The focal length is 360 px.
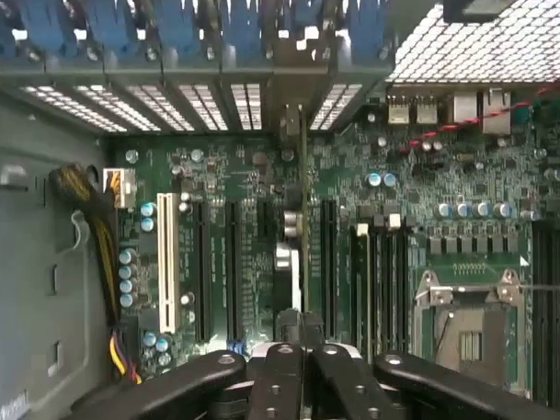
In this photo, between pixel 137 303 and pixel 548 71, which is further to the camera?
pixel 137 303

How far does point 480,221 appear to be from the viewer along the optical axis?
0.242m

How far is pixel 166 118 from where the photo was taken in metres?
0.192

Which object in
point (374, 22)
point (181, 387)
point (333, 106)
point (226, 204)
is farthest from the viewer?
point (226, 204)

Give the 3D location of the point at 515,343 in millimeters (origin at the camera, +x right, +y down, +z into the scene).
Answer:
(160, 91, 243)

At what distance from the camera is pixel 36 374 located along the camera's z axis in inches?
6.38

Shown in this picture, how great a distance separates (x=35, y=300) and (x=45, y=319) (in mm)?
13

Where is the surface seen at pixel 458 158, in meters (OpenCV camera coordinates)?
(0.119, -0.034, 0.240)

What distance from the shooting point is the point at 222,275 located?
0.236 m

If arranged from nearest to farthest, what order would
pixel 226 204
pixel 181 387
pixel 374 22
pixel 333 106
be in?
pixel 181 387, pixel 374 22, pixel 333 106, pixel 226 204

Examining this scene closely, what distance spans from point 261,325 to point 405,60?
17.7 cm

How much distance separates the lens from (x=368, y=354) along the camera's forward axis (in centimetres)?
23.7

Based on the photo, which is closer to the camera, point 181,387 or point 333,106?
point 181,387

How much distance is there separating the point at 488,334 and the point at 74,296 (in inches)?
10.22

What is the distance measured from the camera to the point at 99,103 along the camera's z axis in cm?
16.1

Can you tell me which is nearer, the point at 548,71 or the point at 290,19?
the point at 290,19

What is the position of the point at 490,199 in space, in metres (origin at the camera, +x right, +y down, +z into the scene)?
(0.142, -0.007, 0.243)

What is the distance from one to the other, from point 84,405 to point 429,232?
220mm

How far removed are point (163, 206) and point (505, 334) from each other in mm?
241

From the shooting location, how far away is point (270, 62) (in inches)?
5.07

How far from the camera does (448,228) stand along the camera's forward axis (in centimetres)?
24.1

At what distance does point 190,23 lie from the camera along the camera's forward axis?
0.114 meters

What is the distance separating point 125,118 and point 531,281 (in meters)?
0.277
